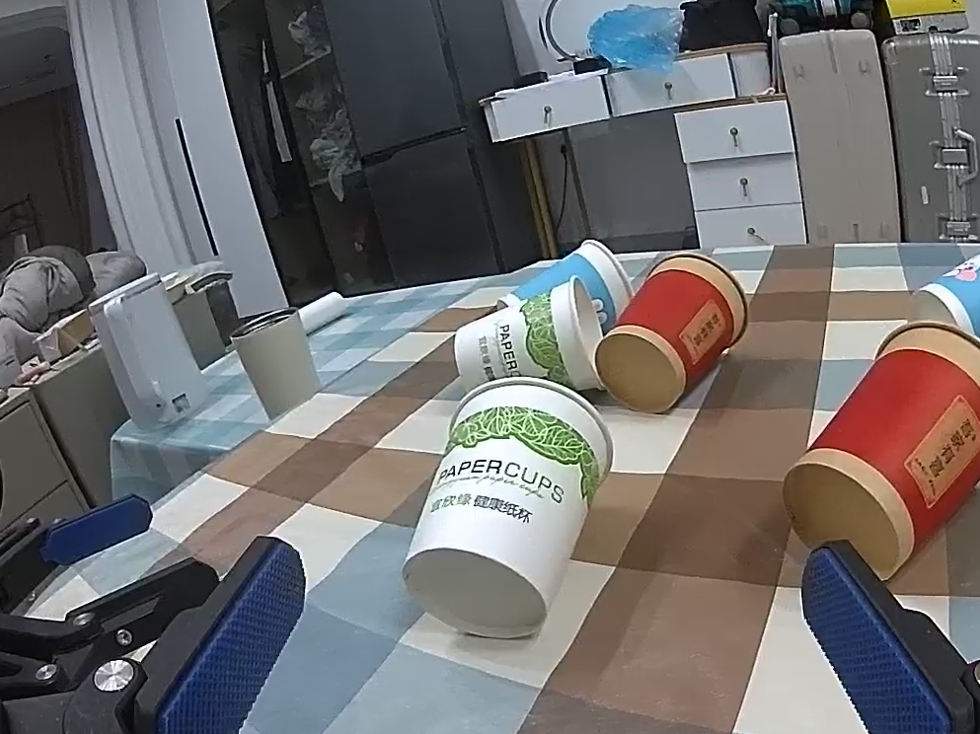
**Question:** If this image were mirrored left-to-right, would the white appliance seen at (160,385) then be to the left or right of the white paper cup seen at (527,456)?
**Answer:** Right

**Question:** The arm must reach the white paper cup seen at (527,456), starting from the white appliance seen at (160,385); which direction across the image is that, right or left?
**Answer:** Right

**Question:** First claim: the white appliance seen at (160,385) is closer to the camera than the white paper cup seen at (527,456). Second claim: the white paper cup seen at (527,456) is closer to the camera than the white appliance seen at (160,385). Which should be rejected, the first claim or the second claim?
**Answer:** The first claim

